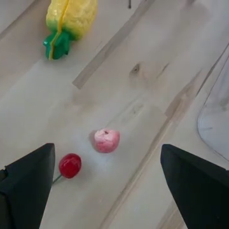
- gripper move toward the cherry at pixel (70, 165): 3.0 centimetres to the left, then 6.0 centimetres down, then 7.8 centimetres forward
